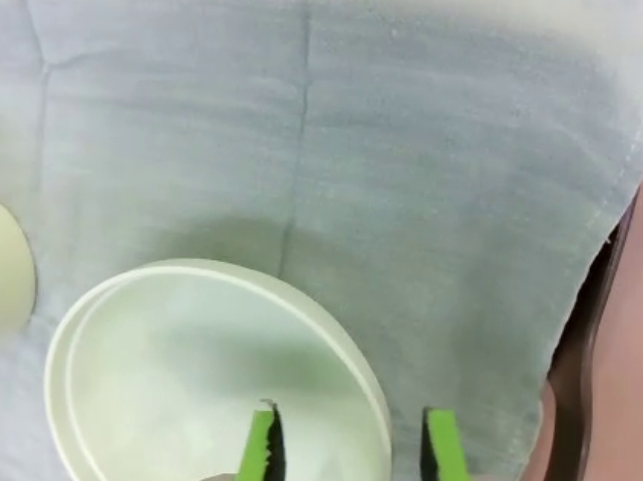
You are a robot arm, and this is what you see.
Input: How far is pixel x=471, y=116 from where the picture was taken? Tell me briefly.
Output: Somewhere near 157 mm.
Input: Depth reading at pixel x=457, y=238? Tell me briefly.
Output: Around 174 mm.
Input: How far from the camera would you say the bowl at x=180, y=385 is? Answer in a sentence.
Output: It's roughly 170 mm from the lens.
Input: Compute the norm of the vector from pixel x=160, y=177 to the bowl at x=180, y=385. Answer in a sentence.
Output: It comes to 76 mm.
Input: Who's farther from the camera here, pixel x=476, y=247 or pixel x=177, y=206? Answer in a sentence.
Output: Pixel x=177, y=206 is more distant.
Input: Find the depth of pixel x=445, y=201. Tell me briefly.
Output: Around 173 mm.
